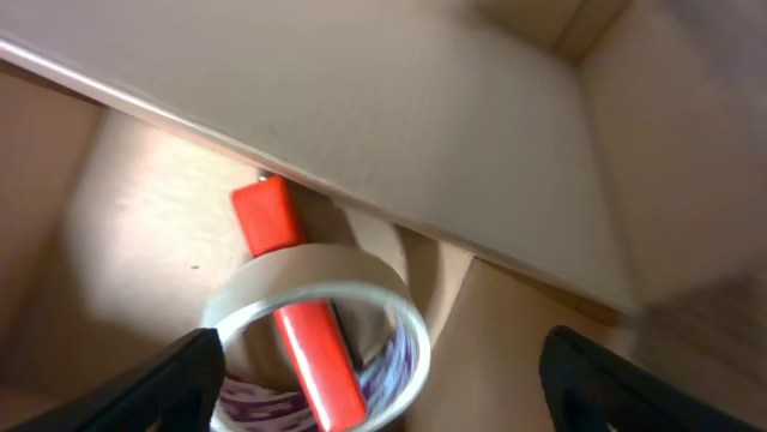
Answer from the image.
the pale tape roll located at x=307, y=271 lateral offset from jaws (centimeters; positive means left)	2.5
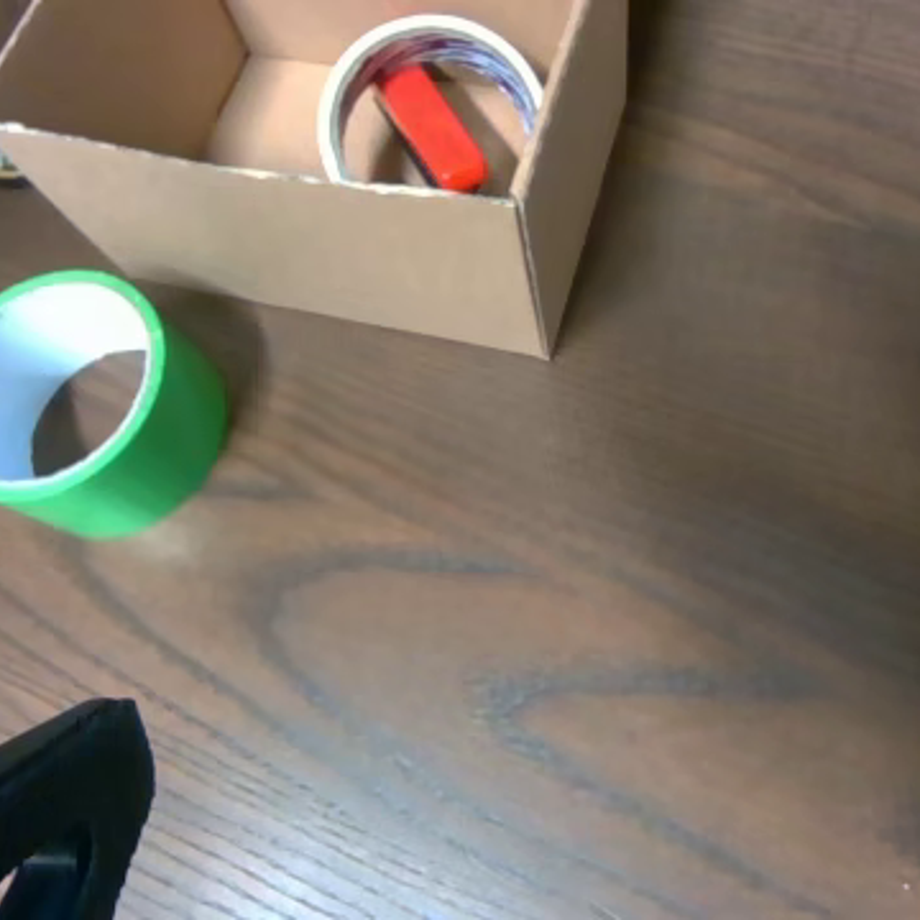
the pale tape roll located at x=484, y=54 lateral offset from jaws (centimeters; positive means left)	2.3
